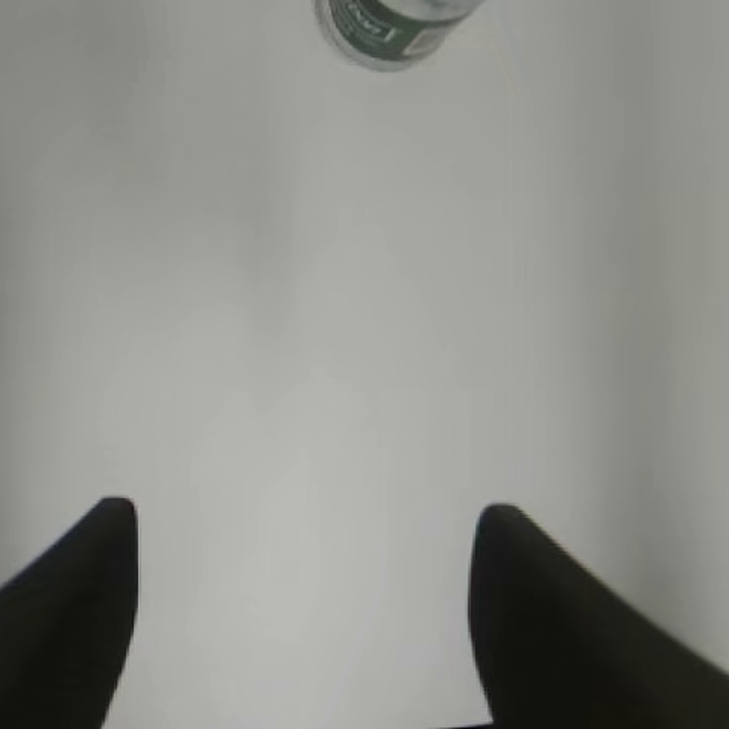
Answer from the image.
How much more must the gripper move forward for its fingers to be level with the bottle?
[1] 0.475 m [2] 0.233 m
2
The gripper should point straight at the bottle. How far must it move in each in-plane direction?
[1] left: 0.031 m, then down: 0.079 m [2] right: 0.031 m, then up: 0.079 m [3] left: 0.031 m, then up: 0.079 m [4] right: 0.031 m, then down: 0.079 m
2
